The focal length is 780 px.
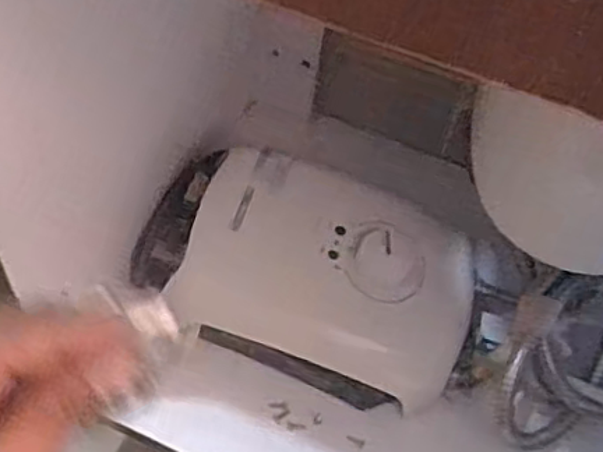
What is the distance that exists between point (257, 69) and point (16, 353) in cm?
53.7

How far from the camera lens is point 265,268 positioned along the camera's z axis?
0.62 m

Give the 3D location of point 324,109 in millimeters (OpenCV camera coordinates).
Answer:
(22, -112, 754)

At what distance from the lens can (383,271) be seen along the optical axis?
0.62 metres

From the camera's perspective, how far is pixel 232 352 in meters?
0.64

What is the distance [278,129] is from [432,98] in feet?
0.50

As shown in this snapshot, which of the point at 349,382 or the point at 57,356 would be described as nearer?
the point at 57,356

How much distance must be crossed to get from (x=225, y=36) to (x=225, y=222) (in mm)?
214

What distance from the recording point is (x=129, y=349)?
294 millimetres

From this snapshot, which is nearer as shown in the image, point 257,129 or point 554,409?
point 554,409

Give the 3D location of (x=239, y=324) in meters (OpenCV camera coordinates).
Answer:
(-0.050, 0.079, 0.627)

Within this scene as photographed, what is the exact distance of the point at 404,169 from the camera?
742 mm

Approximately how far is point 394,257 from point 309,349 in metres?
0.10

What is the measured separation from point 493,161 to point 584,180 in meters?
0.08

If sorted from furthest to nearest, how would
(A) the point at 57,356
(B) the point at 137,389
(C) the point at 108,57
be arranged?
(C) the point at 108,57 → (B) the point at 137,389 → (A) the point at 57,356

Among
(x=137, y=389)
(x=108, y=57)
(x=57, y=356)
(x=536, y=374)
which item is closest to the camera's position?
(x=57, y=356)

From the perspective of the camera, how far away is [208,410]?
0.63 m

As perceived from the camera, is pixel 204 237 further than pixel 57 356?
Yes

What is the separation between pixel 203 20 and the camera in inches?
28.65

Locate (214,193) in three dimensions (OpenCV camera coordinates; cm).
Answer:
(-7.0, -2.6, 62.4)

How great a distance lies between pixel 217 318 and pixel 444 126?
0.28 meters

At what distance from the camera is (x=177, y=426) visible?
61.8 centimetres

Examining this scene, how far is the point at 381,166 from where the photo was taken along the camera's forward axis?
749 mm
